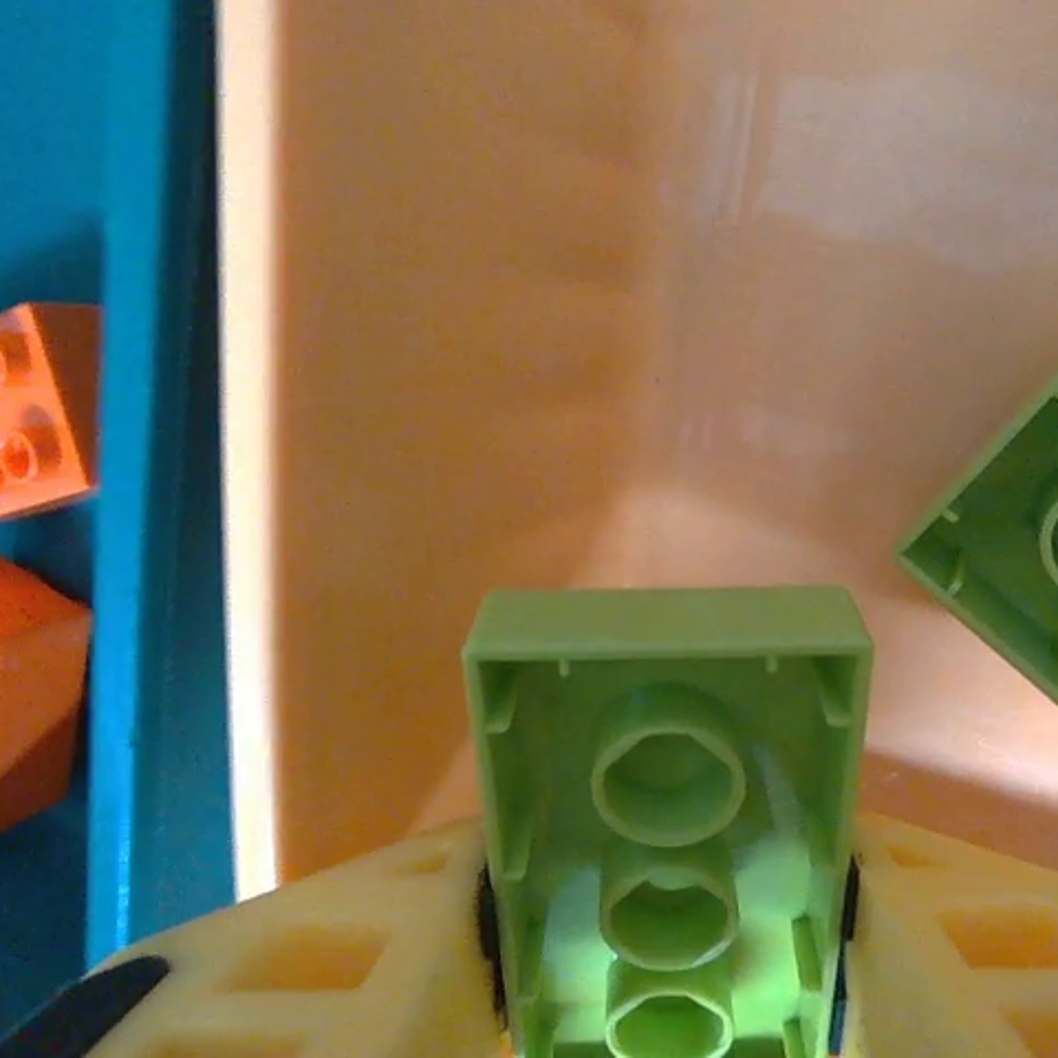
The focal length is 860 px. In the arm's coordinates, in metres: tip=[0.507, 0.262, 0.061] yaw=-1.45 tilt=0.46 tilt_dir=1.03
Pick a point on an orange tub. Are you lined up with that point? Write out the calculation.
Orange tub: at (497, 331)
Where the gripper would land: (667, 856)
Offset right in the image ≈ -0.019 m
Offset up in the image ≈ 0.056 m
Image right, in the arm's axes = (cos(yaw), sin(yaw)) = (cos(-1.45), sin(-1.45)) = (0.121, -0.993)
Image up, in the arm's axes = (-sin(yaw), cos(yaw)) = (0.993, 0.121)
Move = offset right * image right + offset up * image up = -0.019 * (0.121, -0.993) + 0.056 * (0.993, 0.121) = (0.053, 0.026) m
New position = tip + move = (0.507, 0.262) + (0.053, 0.026) = (0.560, 0.288) m
Length of the move = sqrt(0.053^2 + 0.026^2) = 0.059 m
Lined up (within 0.02 m)? 0.059 >= 0.02, so no
